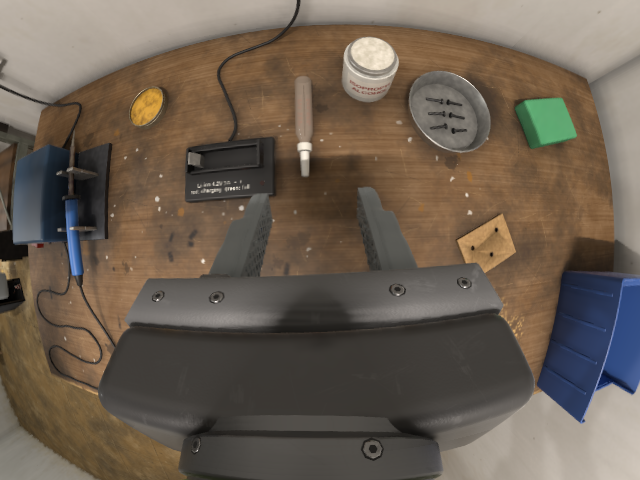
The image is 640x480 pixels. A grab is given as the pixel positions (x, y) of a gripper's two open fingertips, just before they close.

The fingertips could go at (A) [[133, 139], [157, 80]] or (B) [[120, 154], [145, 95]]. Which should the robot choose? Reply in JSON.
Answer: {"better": "A", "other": "finger_hits_object"}

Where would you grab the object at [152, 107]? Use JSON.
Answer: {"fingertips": [[133, 134], [168, 84]]}

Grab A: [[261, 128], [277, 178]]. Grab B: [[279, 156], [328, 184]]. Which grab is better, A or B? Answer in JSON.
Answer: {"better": "B", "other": "misses"}

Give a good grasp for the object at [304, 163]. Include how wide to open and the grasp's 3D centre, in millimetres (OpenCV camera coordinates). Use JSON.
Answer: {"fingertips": [[288, 162], [322, 161]], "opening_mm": 35, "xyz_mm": [-15, -80, 271]}

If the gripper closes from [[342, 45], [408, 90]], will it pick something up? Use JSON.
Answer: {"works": true}

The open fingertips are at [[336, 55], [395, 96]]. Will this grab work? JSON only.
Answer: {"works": true}

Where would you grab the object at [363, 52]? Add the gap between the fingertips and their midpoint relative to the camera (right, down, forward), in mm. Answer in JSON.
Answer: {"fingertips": [[333, 63], [403, 81]], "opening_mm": 76, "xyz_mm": [50, -174, 243]}

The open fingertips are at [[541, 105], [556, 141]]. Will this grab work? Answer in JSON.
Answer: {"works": false, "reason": "too_narrow"}

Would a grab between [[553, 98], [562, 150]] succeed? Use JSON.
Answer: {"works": true}

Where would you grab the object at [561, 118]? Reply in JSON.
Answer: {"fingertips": [[532, 96], [553, 152]]}

